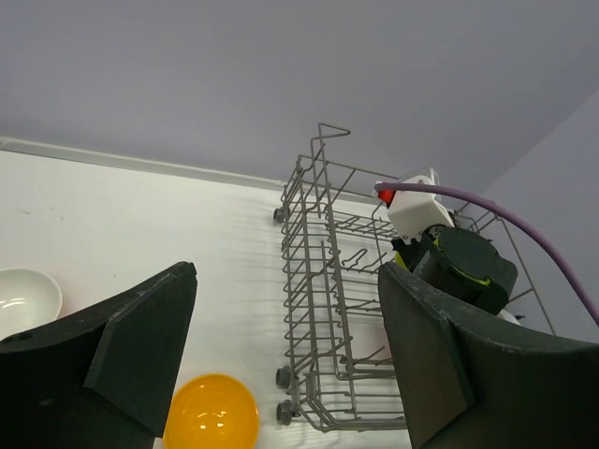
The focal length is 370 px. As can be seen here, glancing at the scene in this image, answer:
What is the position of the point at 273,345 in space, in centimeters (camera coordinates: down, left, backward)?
(19.7, 4.8, -62.1)

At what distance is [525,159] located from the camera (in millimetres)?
892

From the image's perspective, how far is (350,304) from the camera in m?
0.716

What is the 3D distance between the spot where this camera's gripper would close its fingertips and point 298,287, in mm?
554

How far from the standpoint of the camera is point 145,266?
622 millimetres

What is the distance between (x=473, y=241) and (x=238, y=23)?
0.472 meters

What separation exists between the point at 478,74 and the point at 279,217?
0.474 meters

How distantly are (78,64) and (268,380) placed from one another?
59.2 centimetres

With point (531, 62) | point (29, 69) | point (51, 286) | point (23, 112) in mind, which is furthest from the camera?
point (531, 62)

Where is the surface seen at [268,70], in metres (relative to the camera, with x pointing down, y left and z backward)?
(-0.276, 0.059, -0.634)

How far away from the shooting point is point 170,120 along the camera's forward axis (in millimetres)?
690

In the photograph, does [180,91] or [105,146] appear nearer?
[180,91]

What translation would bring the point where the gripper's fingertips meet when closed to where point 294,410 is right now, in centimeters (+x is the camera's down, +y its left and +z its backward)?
(25.3, 0.6, -39.3)

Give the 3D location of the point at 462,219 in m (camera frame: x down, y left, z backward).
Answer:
(-0.029, -0.451, -1.026)

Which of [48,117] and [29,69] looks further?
[48,117]

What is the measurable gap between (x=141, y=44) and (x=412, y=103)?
0.498 metres

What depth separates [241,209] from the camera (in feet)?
2.525

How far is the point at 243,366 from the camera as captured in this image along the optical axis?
0.583 metres

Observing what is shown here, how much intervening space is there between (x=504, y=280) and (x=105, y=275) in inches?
22.25

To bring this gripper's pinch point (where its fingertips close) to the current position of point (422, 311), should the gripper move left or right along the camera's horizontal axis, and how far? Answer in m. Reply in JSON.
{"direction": "right", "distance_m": 0.039}

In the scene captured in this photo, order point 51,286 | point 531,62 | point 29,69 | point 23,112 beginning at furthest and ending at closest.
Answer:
1. point 531,62
2. point 23,112
3. point 29,69
4. point 51,286

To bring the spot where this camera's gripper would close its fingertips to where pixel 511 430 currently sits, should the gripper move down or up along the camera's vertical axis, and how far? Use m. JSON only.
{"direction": "down", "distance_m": 0.019}

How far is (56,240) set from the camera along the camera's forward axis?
0.592 meters

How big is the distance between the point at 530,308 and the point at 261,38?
80.2cm

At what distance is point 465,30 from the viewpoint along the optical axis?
62.0 centimetres

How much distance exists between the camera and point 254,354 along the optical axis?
60.0 centimetres
